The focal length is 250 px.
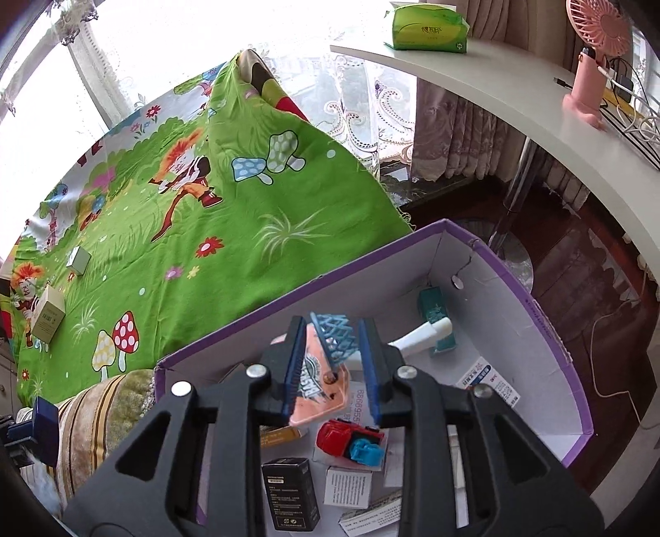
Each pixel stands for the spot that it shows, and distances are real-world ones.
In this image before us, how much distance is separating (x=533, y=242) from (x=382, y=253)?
1.068m

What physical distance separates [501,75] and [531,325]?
310mm

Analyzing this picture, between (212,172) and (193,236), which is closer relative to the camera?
(193,236)

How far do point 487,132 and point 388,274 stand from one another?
891 mm

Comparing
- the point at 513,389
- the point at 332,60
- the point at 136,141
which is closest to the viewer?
the point at 513,389

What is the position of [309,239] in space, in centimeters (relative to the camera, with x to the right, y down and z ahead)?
(-2.2, -1.6, 22.9)

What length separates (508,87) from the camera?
18.8cm

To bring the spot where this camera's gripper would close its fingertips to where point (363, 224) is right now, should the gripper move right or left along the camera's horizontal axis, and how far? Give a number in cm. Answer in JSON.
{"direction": "right", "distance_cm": 2.5}

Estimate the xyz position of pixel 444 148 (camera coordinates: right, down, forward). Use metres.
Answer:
(0.409, -0.402, 0.821)

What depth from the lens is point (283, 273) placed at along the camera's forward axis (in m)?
0.210

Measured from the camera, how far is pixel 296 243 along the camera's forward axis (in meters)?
0.220

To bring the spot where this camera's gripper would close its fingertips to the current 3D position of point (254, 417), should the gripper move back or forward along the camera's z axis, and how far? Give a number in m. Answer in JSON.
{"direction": "back", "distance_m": 0.070}

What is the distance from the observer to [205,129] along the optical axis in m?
0.385

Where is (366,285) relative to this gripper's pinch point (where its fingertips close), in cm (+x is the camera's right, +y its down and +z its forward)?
(2.8, -1.1, 9.8)

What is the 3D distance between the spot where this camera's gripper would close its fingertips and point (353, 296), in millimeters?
103

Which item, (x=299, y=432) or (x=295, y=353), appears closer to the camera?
(x=295, y=353)

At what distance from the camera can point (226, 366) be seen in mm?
227

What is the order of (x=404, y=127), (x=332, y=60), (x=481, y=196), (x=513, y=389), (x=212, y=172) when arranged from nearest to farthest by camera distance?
(x=513, y=389) → (x=212, y=172) → (x=332, y=60) → (x=404, y=127) → (x=481, y=196)

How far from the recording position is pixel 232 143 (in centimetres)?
30.7

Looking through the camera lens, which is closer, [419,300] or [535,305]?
[535,305]

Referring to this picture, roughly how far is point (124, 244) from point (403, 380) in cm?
41.8

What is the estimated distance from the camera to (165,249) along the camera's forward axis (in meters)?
0.264

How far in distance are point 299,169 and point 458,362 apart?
275 mm

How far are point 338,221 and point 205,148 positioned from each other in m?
0.306

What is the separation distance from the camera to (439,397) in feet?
0.207

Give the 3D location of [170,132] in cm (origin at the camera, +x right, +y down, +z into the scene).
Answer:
(-36.1, -27.3, 42.4)

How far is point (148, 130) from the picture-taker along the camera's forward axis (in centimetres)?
43.1
